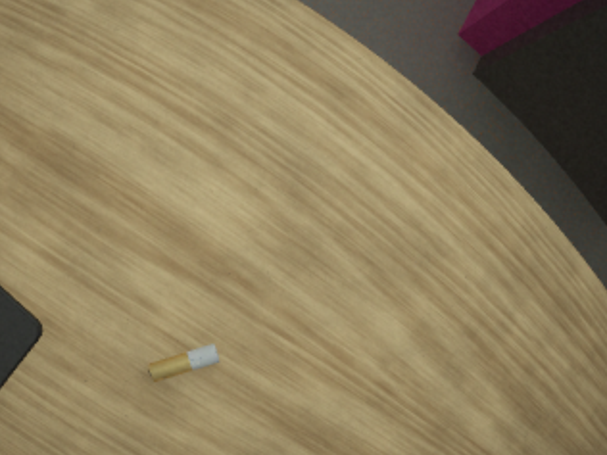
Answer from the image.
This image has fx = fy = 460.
### If I drew a straight line from the battery at 183,363 to the point at 22,210, how long would it be?
approx. 16.4 cm

### Distance of the battery at 183,363 from the lens?
approx. 30.3 cm

### how far the point at 10,187 from the point at 196,402
approx. 21.5 cm

### Let me check the distance from the point at 473,81 to the point at 354,121.
approx. 131.6 cm

### Depth reading at the point at 354,121?
approx. 35.5 cm

### Depth to the point at 262,169, please.
approx. 33.5 cm

### Tell me how far into the scene the point at 473,81 sits, measured from the camera.
approx. 147.4 cm

### what is distance between the point at 43,189 and the point at 262,169
approx. 16.1 cm

